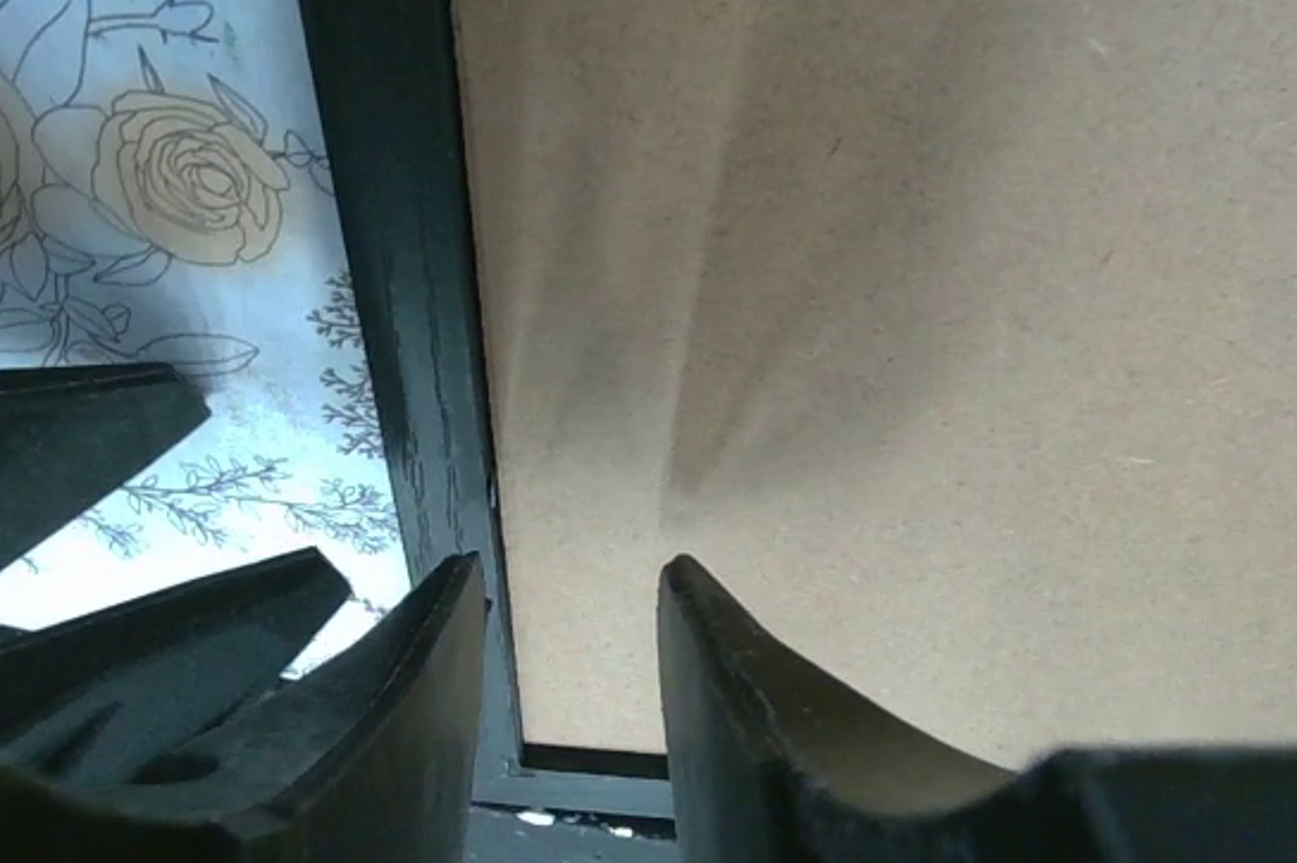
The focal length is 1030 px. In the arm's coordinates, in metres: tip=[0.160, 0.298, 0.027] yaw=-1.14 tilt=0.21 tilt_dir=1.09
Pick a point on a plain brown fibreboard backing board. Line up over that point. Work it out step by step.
Plain brown fibreboard backing board: at (1024, 184)
Spot straight below the gripper: (584, 498)
Error right in the image ≈ 0.051 m
Error up in the image ≈ 0.058 m
Image right, in the arm's axes = (cos(yaw), sin(yaw)) = (cos(-1.14), sin(-1.14)) = (0.418, -0.909)
Image up, in the arm's axes = (-sin(yaw), cos(yaw)) = (0.909, 0.418)
Move = error right · image right + error up · image up = 0.051 · (0.418, -0.909) + 0.058 · (0.909, 0.418) = (0.074, -0.022) m
New position = tip + move = (0.160, 0.298) + (0.074, -0.022) = (0.234, 0.276) m
Distance to move = √(0.074² + (-0.022)²) = 0.077 m
Already lined up (within 0.02 m)? 0.077 ≥ 0.02, so no
